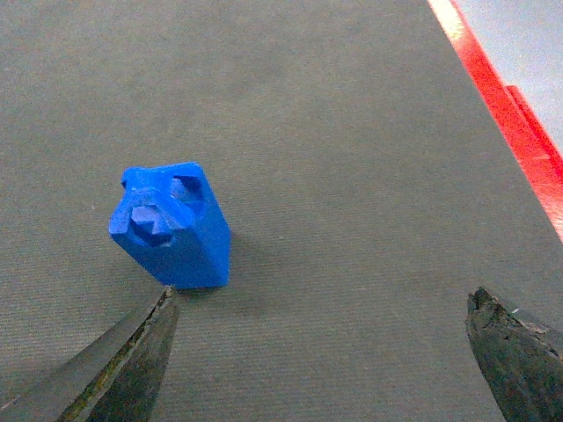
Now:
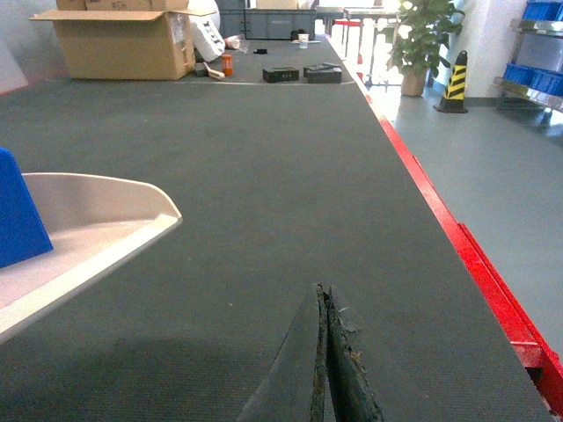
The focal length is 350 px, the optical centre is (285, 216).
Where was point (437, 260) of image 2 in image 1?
[478, 163]
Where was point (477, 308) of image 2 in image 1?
[546, 251]
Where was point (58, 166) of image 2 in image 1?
out of view
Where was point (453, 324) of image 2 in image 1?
[509, 288]
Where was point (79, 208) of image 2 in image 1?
out of view
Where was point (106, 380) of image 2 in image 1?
out of view
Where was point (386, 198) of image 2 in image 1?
[392, 51]
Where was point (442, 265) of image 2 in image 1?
[485, 171]
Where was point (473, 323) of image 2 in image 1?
[541, 283]
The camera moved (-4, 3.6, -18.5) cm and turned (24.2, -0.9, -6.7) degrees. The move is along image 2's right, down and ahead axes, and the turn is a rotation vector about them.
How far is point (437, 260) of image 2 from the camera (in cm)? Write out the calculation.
Match in image 1: (478, 163)
Lens distortion: small
With the camera's turn undone = (478, 163) rotated by (-24.2, 0.9, 6.7) degrees = (489, 339)
Disparity in y = 339 - 260 = 79 px
Pixels from centre = 339 - 216 = 123 px
Depth = (focal length × move down - pixels from centre × move ahead) / disparity = (350 × 3.6 - 123 × (-18.5)) / 79 = (1260 - (-2275.5)) / 79 = 3535.5 / 79 = 44.8 cm
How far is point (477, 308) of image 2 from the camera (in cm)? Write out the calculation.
Match in image 1: (546, 251)
Lens distortion: small
With the camera's turn undone = (546, 251) rotated by (-24.2, 0.9, 6.7) degrees = (584, 458)
Disparity in y = 458 - 308 = 150 px
Pixels from centre = 458 - 216 = 242 px
Depth = (focal length × move down - pixels from centre × move ahead) / disparity = (350 × 3.6 - 242 × (-18.5)) / 150 = (1260 - (-4477)) / 150 = 5737 / 150 = 38.2 cm
